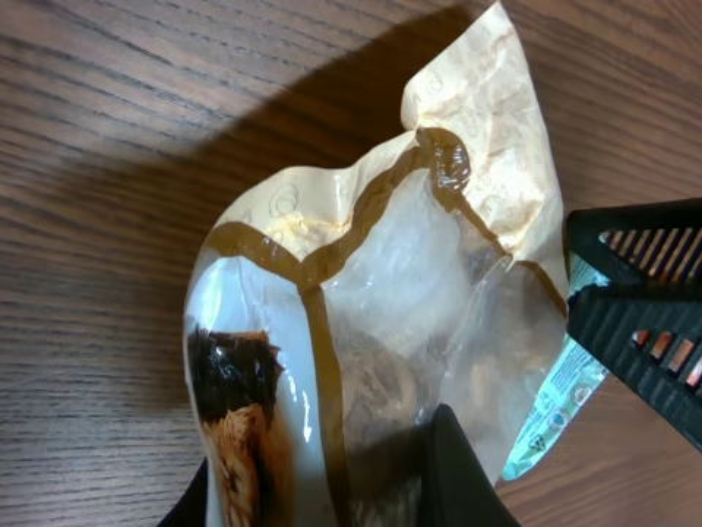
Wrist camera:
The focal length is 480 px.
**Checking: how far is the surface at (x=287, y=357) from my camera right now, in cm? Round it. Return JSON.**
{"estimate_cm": 8}

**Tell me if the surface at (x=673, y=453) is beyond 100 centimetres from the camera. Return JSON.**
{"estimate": false}

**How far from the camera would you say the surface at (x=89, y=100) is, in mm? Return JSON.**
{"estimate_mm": 131}

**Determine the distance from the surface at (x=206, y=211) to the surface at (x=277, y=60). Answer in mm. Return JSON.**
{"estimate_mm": 56}

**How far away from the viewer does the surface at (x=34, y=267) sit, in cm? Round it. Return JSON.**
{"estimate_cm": 13}

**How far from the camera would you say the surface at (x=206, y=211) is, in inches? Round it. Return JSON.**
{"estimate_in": 6}

